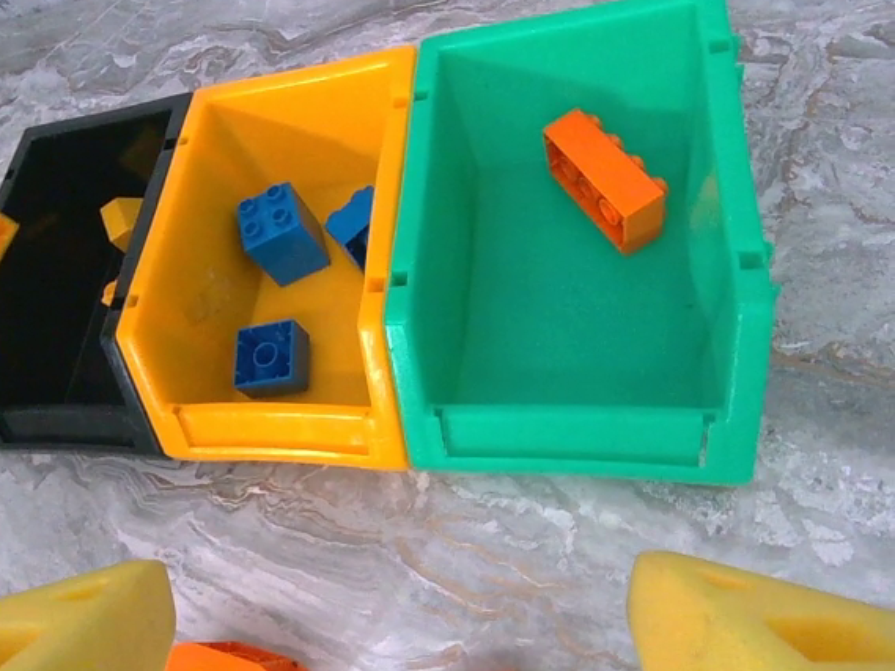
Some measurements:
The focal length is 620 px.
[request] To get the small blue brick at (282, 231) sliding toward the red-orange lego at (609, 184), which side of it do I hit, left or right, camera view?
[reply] left
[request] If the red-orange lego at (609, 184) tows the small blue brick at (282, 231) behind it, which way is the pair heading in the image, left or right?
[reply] right
